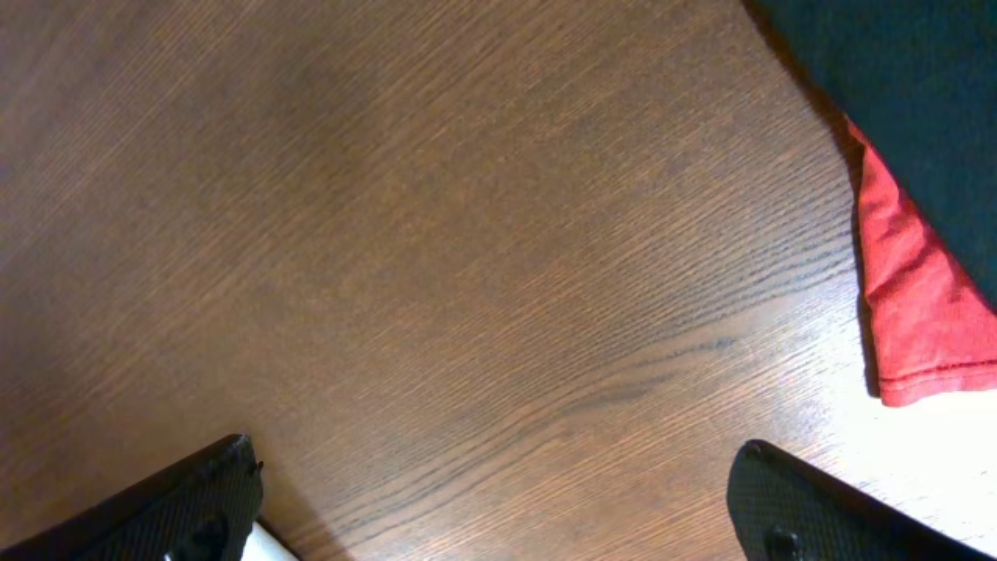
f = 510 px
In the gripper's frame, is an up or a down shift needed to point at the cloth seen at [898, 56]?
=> Up.
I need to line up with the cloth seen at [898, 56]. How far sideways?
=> 16.2 centimetres right.
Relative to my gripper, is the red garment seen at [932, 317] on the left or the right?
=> Right.
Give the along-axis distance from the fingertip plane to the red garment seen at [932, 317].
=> Around 12.8 centimetres.
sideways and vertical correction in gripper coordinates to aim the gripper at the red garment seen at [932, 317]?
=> 19.7 centimetres right / 3.9 centimetres down.
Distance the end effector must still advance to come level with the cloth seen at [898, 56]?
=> Around 15.1 centimetres.
